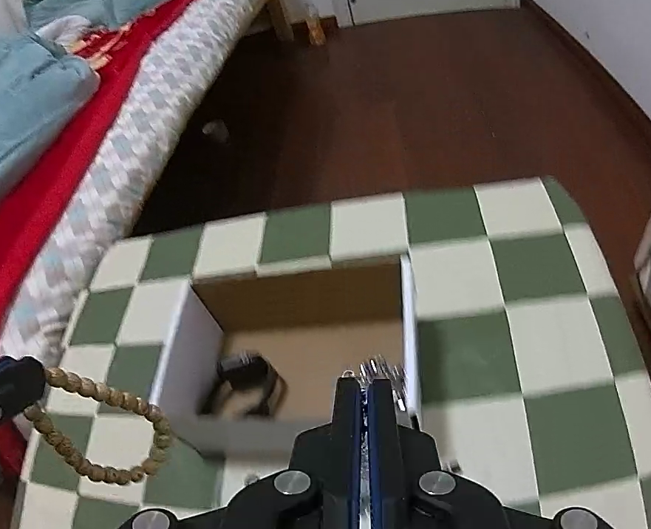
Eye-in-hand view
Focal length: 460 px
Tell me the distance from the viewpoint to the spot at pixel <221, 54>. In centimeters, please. Roughly 113.1 cm.
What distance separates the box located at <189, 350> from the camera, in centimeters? Roughly 35.4 cm.
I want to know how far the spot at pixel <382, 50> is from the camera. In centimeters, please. Roughly 181.8 cm.
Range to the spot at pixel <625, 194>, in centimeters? Roughly 99.1 cm.
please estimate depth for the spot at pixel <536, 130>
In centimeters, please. Roughly 123.0 cm.
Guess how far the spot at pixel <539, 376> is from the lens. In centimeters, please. Roughly 31.3 cm.
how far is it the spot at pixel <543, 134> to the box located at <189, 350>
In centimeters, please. Roughly 123.1 cm.
